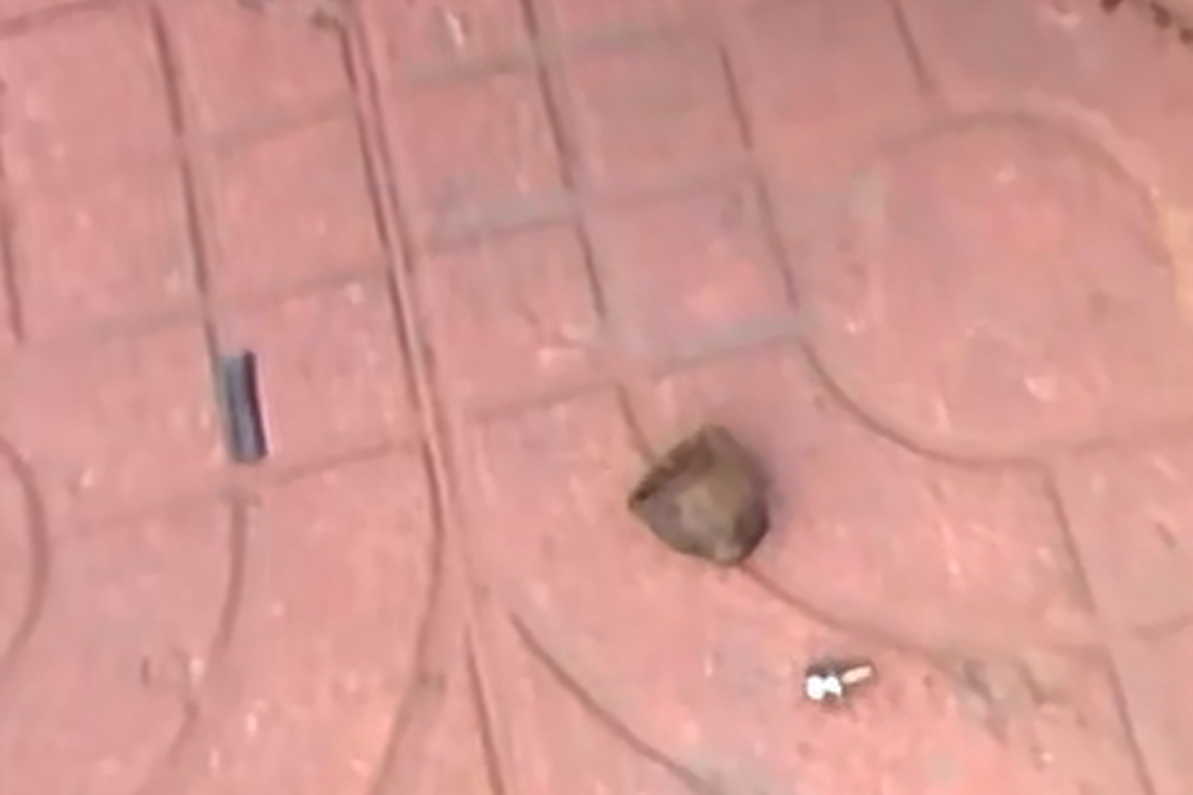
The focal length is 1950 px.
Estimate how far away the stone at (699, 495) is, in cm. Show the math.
Endpoints: (659, 458), (759, 545)
Actual span: about 3.3 cm
Span in the image = sqrt((759 - 659)^2 + (545 - 458)^2) = 133 px
Distance = focal length * actual span / span in the image = 1950 * 3.3 / 133 = 48.4 cm
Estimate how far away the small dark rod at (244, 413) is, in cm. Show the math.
Endpoints: (233, 351), (248, 464)
Actual span: about 3.0 cm
Span in the image = sqrt((248 - 233)^2 + (464 - 351)^2) = 114 px
Distance = focal length * actual span / span in the image = 1950 * 3.0 / 114 = 51.3 cm
